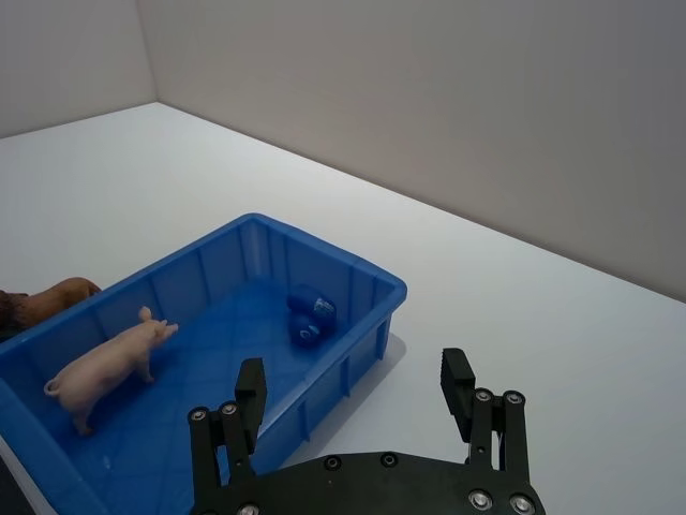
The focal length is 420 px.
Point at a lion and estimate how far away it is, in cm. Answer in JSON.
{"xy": [47, 300], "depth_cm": 34.7}
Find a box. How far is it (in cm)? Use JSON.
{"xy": [370, 284], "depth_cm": 34.6}
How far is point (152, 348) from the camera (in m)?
0.32
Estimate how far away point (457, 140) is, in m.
0.52
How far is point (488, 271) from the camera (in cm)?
45.6
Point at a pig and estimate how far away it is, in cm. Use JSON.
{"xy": [107, 365], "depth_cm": 29.4}
